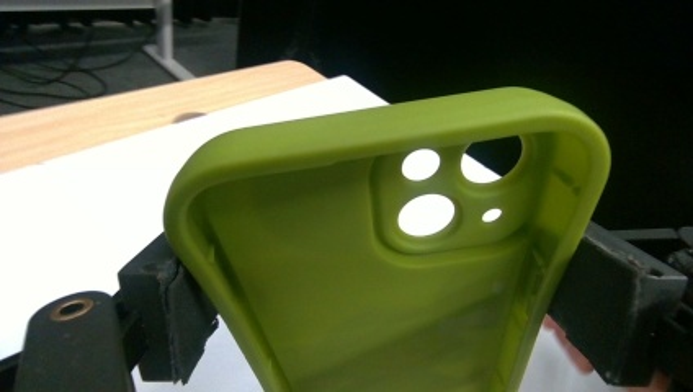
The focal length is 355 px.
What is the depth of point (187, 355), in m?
0.072
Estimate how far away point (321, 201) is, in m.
0.069
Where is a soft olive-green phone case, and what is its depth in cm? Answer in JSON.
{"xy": [392, 270], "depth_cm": 8.0}
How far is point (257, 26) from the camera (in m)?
1.442
